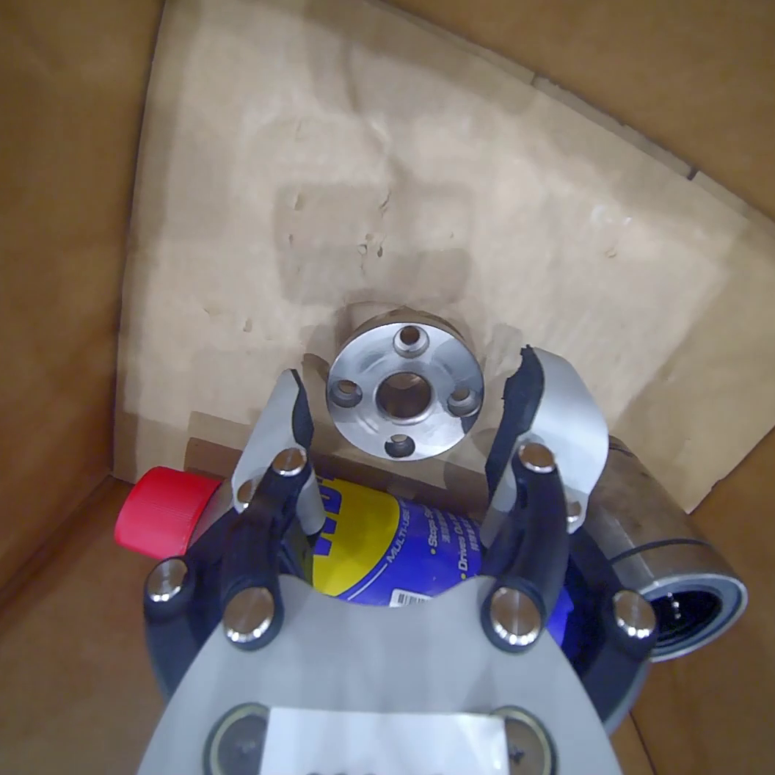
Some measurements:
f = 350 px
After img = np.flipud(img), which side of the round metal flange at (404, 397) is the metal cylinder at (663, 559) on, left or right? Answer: right
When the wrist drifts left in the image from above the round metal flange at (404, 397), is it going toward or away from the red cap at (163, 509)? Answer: toward
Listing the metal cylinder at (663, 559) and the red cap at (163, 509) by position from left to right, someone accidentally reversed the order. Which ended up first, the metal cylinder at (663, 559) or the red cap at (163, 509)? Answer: the metal cylinder
